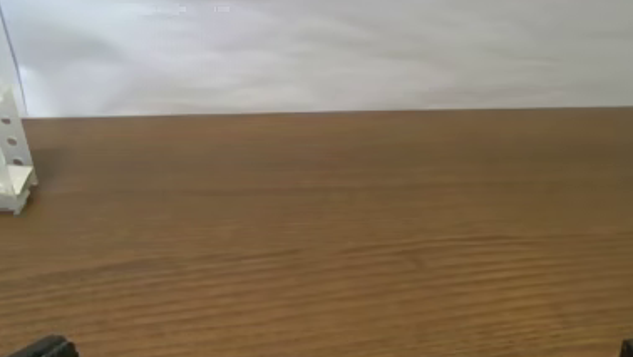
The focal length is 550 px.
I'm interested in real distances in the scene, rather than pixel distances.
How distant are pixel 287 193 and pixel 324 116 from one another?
17.3 centimetres

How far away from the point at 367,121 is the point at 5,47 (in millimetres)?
379

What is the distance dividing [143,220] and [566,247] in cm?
34.3

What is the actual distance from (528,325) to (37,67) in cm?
52.6

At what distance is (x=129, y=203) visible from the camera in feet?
1.53

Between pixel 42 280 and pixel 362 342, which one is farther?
pixel 42 280

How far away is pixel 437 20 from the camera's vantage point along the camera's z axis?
61.1cm

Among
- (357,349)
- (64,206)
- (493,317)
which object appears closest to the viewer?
(357,349)

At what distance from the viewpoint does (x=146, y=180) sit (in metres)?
0.50

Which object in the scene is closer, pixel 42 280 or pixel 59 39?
pixel 42 280

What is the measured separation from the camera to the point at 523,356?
329mm

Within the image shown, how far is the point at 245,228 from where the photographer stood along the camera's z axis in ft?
1.44

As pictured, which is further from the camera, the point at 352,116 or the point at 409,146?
the point at 352,116

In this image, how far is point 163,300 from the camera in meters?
0.37

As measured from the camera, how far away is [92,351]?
327 millimetres

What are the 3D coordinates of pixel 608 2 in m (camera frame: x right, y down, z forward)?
(0.340, -0.204, 0.626)

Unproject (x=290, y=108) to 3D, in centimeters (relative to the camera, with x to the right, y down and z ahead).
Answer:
(-2.9, -8.0, 64.1)

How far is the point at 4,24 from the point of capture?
1.822ft

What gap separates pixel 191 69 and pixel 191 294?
0.31m

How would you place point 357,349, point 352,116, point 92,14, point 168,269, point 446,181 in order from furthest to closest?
point 352,116, point 92,14, point 446,181, point 168,269, point 357,349

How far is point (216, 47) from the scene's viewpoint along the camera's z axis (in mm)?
595

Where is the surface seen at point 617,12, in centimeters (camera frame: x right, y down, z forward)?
(35.5, -19.5, 63.4)

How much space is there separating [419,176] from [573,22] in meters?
0.29
